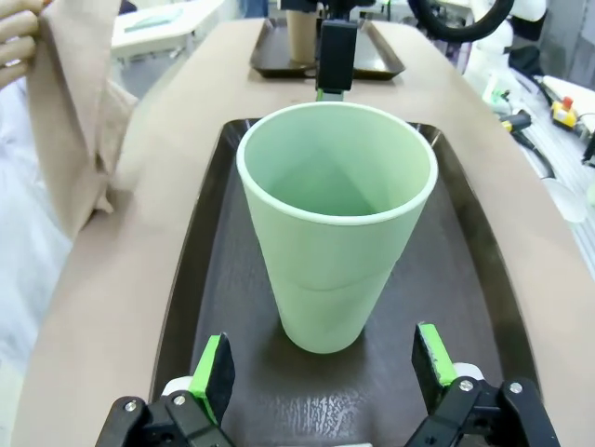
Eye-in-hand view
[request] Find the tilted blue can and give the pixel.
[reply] I don't see the tilted blue can anywhere in the frame.
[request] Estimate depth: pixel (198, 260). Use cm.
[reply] 29.0 cm
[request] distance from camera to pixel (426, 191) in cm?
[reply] 12.8 cm
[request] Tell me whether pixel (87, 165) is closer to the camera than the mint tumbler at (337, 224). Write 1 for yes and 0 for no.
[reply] 0
